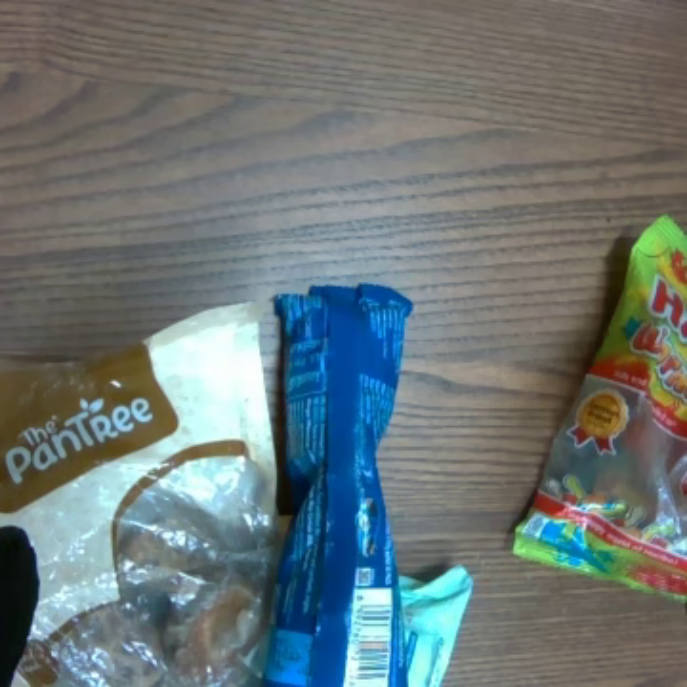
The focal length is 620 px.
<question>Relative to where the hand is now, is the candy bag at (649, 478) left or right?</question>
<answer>right</answer>
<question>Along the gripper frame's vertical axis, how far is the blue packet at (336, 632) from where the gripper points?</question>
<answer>down by 10.9 cm</answer>
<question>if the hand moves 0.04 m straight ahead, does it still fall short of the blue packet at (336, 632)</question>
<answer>yes</answer>
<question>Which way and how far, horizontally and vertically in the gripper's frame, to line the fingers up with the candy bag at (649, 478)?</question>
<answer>right by 14.0 cm, down by 11.1 cm</answer>
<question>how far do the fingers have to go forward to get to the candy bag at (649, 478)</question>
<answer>16.3 cm</answer>
